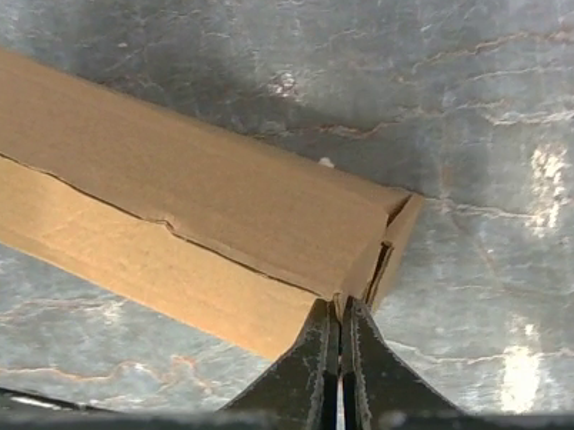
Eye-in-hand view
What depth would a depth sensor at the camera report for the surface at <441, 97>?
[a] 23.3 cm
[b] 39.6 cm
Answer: a
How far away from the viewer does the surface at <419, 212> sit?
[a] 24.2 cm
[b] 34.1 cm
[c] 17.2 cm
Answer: a
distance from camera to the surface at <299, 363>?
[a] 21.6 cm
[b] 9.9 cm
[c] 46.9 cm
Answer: b
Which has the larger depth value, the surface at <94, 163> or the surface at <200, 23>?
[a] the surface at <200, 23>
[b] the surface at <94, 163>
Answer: a
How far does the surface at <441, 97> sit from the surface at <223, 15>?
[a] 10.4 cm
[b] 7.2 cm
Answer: a
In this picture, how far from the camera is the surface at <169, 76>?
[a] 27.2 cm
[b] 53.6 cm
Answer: a
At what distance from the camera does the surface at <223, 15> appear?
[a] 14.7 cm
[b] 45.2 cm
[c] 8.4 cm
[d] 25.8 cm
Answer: d
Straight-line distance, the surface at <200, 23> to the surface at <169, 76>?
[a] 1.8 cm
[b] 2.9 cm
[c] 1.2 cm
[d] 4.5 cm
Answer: b
